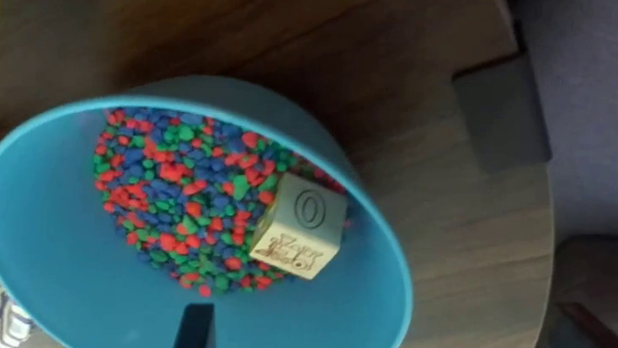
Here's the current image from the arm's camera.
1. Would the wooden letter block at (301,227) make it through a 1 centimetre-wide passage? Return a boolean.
false
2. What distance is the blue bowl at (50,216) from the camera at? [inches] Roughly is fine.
11 inches from the camera.
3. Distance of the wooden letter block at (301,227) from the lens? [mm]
About 248 millimetres from the camera.
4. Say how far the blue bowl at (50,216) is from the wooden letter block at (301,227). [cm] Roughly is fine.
Best guess: 11 centimetres.
